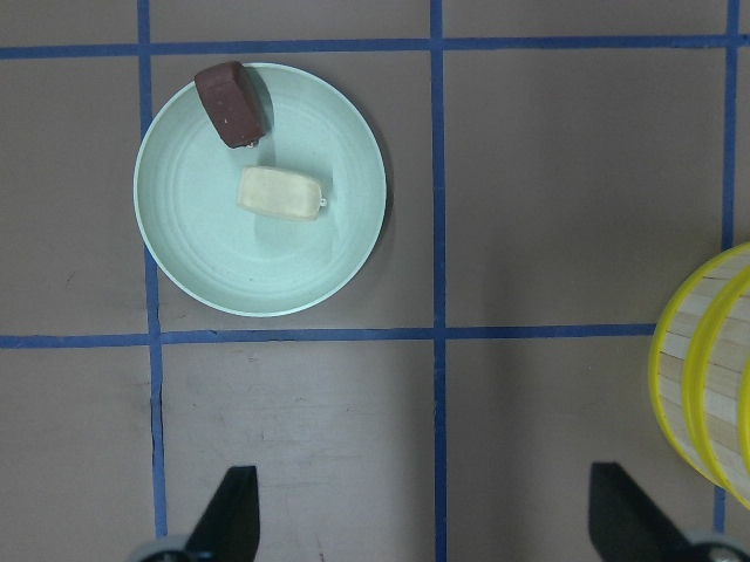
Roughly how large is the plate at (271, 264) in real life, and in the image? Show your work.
Real span: about 19.9 cm
Edge pixels: (260, 63), (260, 316)
Span in pixels = 316 - 63 = 253 px
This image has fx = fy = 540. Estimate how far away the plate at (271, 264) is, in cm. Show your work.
Distance from the camera = focal length * real span / span in pixels = 540 * 19.9 / 253 = 42.5 cm
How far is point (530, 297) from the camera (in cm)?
45.7
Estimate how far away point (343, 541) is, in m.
0.470
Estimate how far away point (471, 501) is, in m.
0.467
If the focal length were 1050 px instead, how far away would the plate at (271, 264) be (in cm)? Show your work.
Distance from the camera = focal length * real span / span in pixels = 1050 * 19.9 / 253 = 82.6 cm
